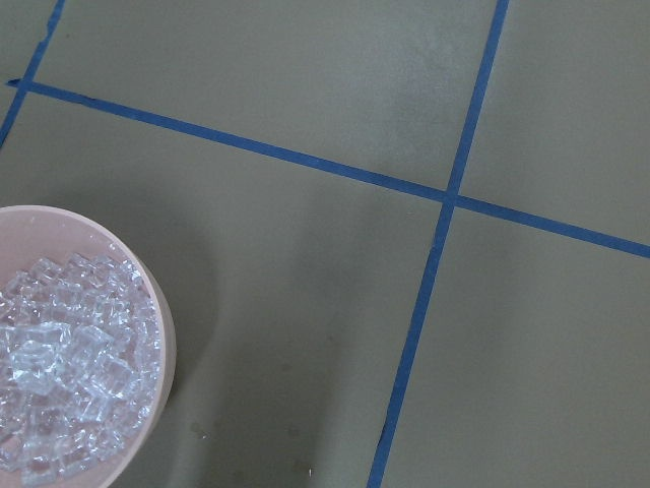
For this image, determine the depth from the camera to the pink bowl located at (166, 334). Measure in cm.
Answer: 30.7
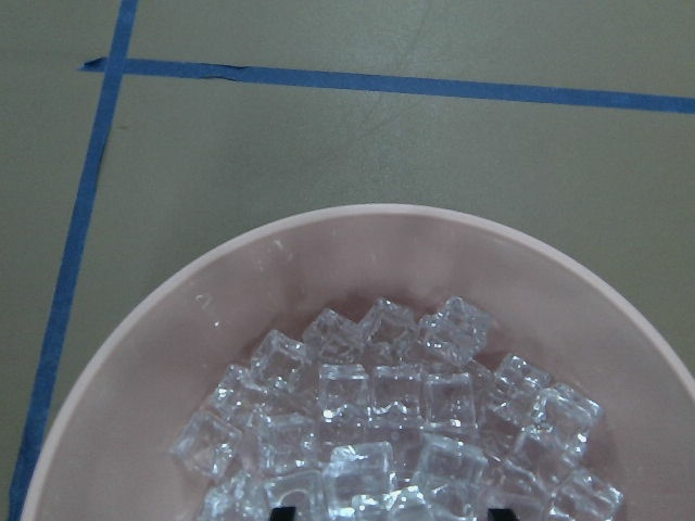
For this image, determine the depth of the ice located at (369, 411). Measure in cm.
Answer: 20.1
